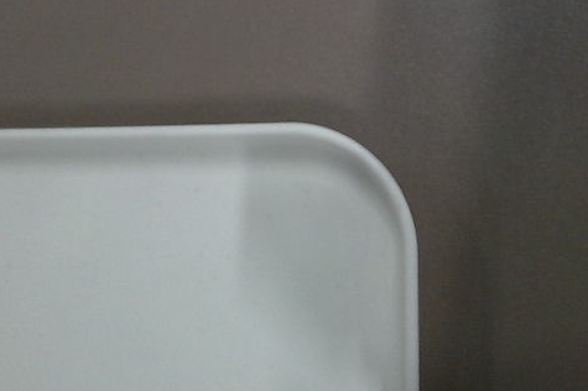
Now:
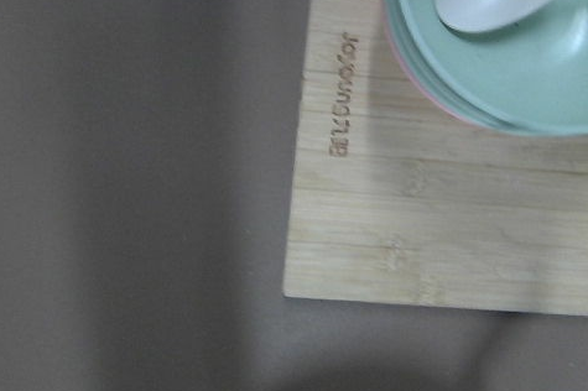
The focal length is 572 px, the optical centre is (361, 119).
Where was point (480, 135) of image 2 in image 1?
out of view
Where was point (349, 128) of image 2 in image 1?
out of view
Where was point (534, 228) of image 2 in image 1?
out of view
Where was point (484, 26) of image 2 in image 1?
out of view
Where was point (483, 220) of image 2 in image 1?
out of view
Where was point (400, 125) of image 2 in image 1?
out of view
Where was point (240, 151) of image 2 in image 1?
out of view
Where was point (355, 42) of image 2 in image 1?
out of view
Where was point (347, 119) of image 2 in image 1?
out of view
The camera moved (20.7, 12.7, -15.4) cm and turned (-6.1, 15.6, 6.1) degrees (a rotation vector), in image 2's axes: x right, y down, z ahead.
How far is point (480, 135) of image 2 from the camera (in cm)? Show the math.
Match in image 1: out of view, so can't triangulate
Estimated depth ≈ 33.1 cm
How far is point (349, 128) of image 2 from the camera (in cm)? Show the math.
Match in image 1: out of view, so can't triangulate
Estimated depth ≈ 32.5 cm
